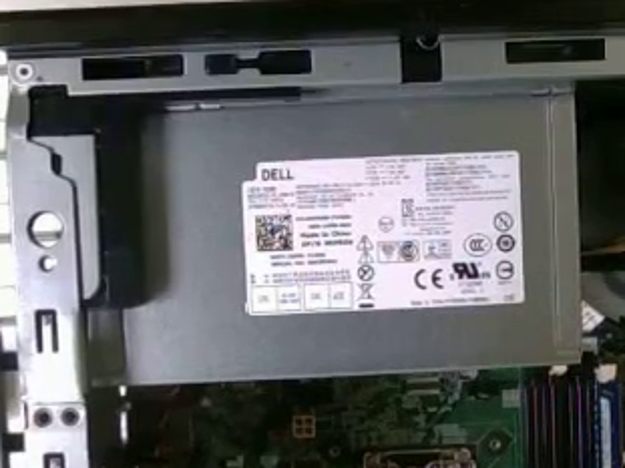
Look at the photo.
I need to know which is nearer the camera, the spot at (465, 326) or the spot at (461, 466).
The spot at (465, 326)
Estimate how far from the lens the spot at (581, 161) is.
0.385 meters
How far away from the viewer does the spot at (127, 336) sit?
0.220 meters
